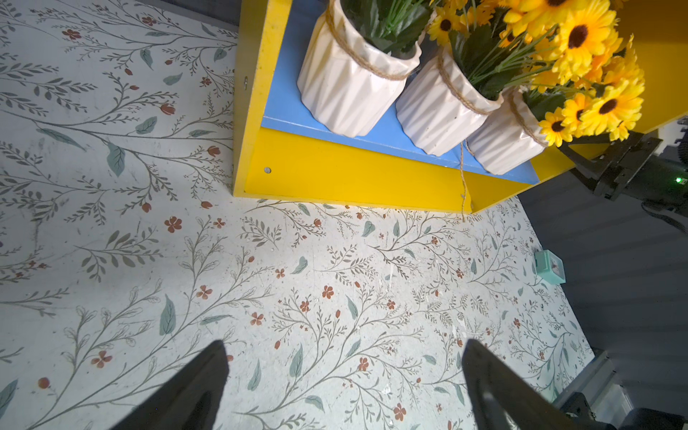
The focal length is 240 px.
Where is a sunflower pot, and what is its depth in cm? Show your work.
Location: (352, 79)
Edges: (307, 50), (395, 99)
Apparent size = √((395 - 307)² + (99 - 50)²) = 101 px
Real size ≈ 8.9 cm
Depth = focal length × real size / apparent size = 240 × 8.9 / 101 = 21.1 cm
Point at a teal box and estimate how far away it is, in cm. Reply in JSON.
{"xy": [548, 263], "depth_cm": 58.1}
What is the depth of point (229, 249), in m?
0.284
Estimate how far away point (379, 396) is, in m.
0.304
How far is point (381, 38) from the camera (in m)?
0.190
